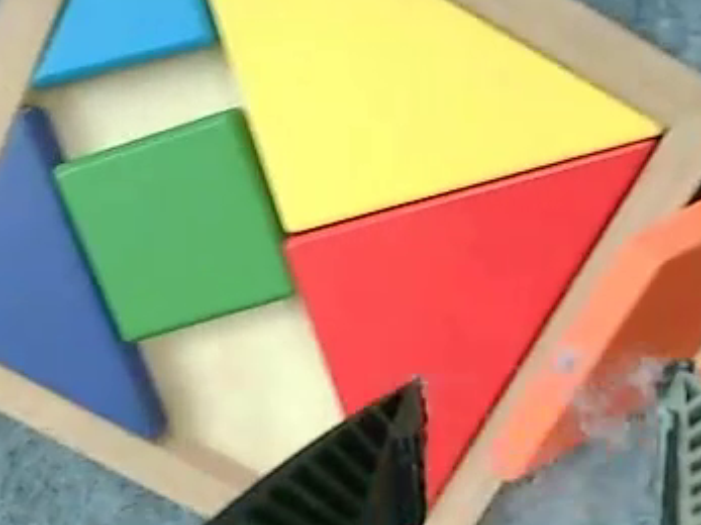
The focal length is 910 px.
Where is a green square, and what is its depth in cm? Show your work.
Pixel: (176, 221)
Opposite edges: (86, 258), (269, 199)
Span in pixels = √((269 − 86)² + (258 − 199)²) = 192 px
Real span ≈ 3.6 cm
Depth = focal length × real span / span in pixels = 910 × 3.6 / 192 = 17.1 cm
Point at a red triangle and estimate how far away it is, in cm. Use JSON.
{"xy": [459, 279], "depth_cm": 16.5}
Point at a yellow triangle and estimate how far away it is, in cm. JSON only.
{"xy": [378, 57], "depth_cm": 15.4}
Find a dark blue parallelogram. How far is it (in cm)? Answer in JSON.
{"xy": [35, 287], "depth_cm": 17.1}
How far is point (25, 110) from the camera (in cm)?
16.3
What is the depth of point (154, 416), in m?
0.18
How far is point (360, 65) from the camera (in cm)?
15.5
